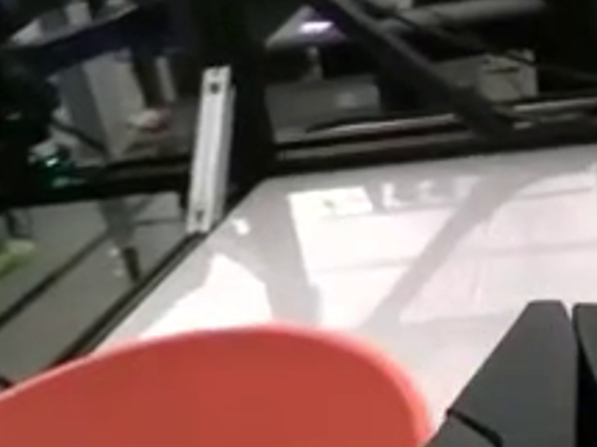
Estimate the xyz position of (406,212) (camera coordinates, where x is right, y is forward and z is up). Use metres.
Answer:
(0.094, 0.765, 0.009)

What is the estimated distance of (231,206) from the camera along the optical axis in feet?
2.939

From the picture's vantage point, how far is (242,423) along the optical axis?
27.0cm

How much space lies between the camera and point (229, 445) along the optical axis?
0.894 feet

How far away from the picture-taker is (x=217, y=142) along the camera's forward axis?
0.840m

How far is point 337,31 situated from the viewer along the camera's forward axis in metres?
0.905

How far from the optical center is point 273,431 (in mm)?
266

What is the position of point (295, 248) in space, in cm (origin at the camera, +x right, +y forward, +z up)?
(0.1, 75.1, -2.0)

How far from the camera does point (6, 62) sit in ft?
2.902

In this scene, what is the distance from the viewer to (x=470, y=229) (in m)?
0.704

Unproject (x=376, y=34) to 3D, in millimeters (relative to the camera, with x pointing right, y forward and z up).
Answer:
(76, 848, 178)

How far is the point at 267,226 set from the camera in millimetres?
811
